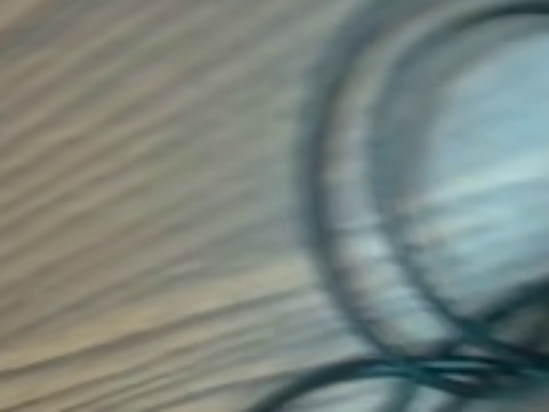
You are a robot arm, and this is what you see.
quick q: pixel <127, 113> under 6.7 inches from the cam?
No.
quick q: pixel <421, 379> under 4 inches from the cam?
No.
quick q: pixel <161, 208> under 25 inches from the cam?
Yes.
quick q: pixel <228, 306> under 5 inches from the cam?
No.
